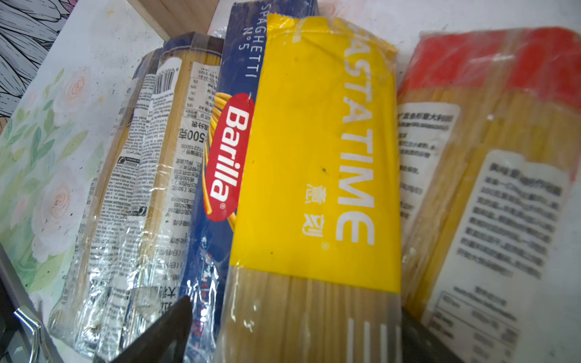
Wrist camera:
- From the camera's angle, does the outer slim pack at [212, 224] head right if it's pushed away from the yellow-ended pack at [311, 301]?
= no
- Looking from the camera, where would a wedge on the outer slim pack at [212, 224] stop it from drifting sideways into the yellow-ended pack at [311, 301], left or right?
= right
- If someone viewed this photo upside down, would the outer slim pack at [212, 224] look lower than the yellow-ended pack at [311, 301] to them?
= yes
